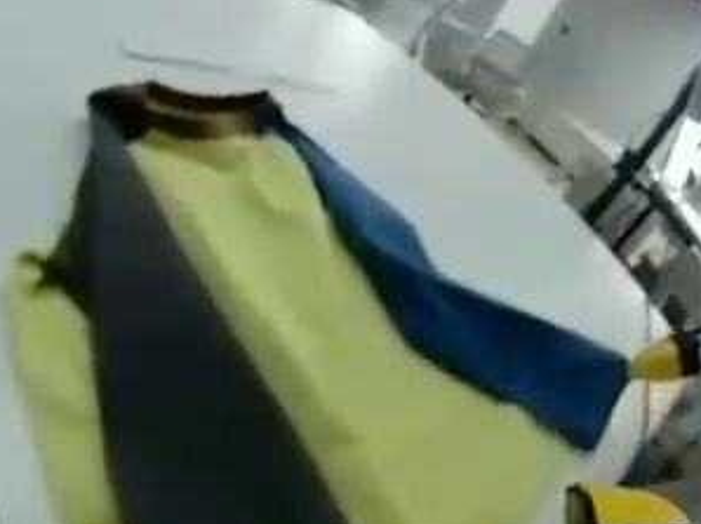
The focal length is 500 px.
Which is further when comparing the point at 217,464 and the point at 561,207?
the point at 561,207

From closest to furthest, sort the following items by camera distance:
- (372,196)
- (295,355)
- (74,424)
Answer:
(74,424)
(295,355)
(372,196)

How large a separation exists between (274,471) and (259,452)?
11 mm

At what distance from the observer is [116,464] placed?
17.3 cm

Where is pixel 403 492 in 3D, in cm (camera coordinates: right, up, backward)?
(3.1, -11.9, -24.0)

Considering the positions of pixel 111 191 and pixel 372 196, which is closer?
pixel 111 191

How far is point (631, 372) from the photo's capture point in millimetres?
359

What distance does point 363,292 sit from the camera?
13.66 inches

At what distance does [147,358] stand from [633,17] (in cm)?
550.4

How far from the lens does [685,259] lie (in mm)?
1951

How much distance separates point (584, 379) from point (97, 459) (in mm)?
343

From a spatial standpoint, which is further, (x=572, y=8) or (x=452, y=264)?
(x=572, y=8)

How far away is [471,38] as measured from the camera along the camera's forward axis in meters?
3.53

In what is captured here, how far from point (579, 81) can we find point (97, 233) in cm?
538.4

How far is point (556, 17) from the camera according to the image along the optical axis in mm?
4651

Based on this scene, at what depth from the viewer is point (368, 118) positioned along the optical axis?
0.64 meters

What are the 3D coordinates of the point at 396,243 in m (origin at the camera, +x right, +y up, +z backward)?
(0.036, 0.015, -0.388)

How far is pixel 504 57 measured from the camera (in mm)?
3647

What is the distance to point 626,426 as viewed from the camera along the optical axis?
421mm

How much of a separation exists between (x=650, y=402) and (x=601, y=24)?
5.18 m

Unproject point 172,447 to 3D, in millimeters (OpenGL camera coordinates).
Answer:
(-73, -78, -189)

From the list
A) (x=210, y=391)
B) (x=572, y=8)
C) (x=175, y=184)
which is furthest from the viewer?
(x=572, y=8)

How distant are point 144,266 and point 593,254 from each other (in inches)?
27.57
